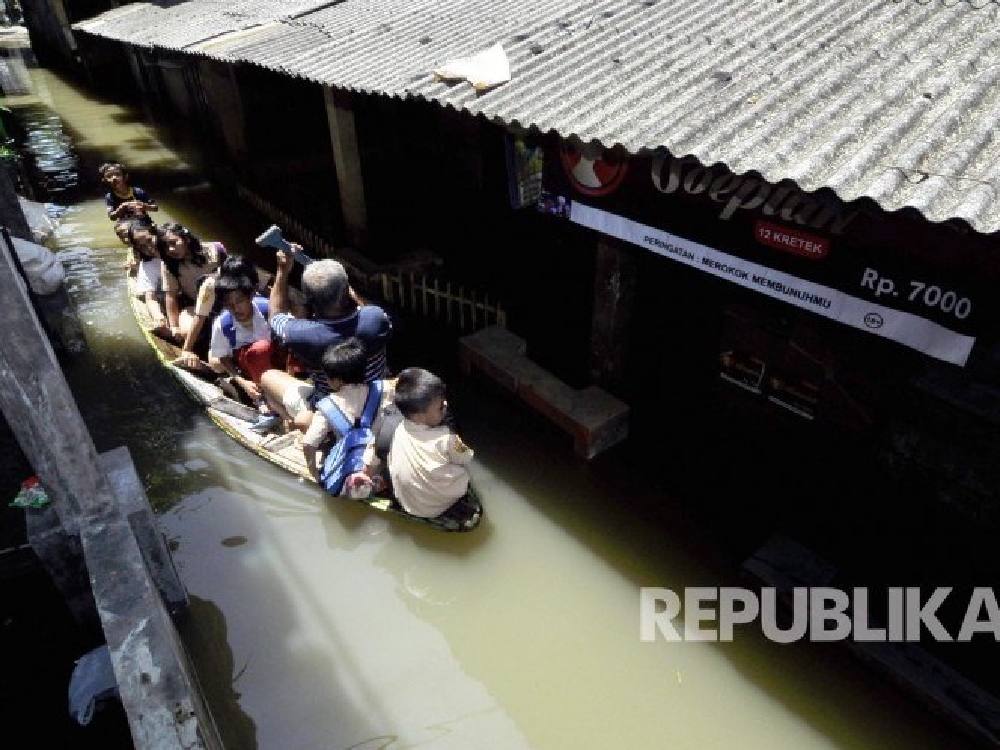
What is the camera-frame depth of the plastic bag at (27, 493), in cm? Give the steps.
Edge pixels: (10, 502), (50, 502)
Real size across the view ~ 24.4 cm
Size in pixels = 50 - 10 = 40 px
Focal length ~ 650 px
Depth = focal length * real size / size in pixels = 650 * 24.4 / 40 = 396.5 cm
